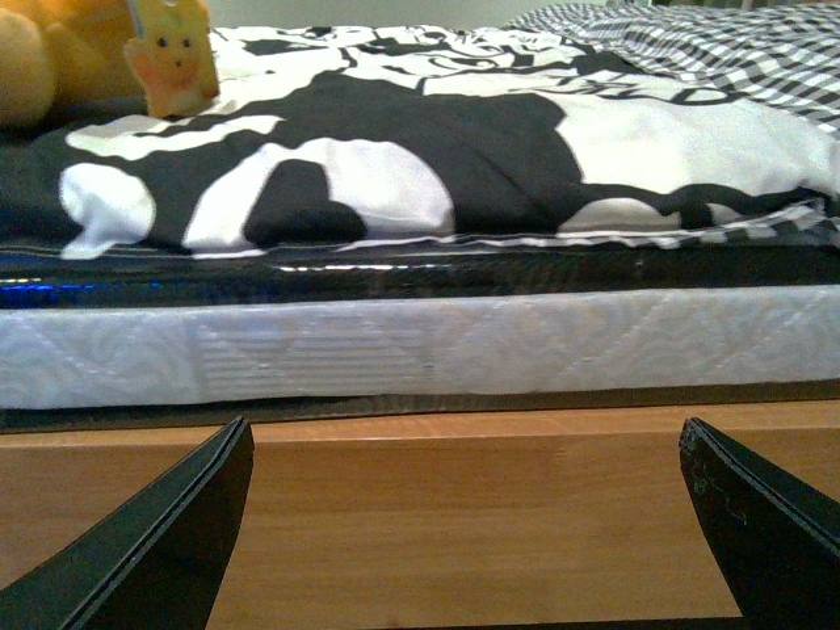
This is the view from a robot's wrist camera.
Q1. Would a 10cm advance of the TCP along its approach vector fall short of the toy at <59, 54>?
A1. yes

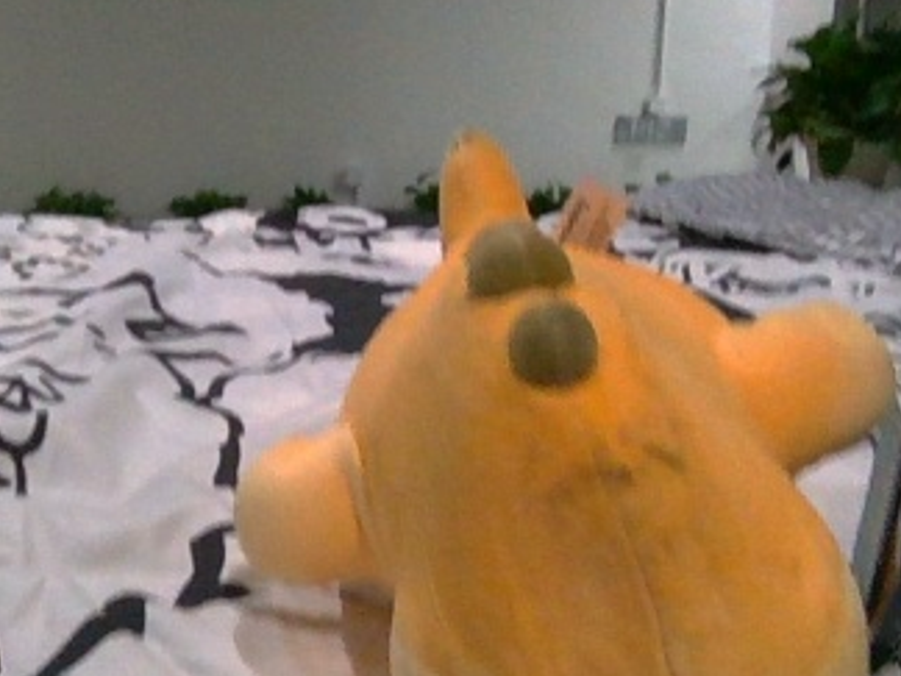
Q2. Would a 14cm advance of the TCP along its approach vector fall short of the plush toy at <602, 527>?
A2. no

